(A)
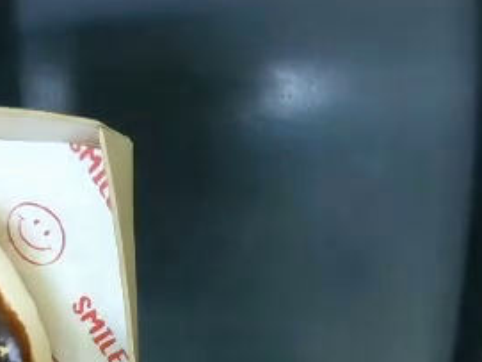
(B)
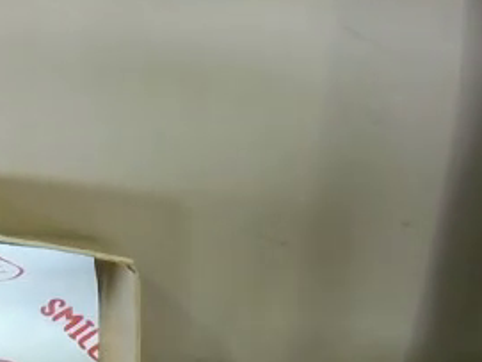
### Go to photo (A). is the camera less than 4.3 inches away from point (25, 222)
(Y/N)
N.

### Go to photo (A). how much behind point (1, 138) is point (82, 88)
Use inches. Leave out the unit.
7.7

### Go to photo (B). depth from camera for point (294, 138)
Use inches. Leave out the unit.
5.5

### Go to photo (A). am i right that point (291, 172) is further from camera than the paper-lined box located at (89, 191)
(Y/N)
Y.

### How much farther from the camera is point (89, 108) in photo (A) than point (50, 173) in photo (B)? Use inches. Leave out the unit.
7.9

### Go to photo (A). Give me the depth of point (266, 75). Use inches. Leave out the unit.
13.4

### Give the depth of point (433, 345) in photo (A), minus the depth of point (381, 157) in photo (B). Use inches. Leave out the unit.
9.3

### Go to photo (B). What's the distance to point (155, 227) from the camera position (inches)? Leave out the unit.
5.6

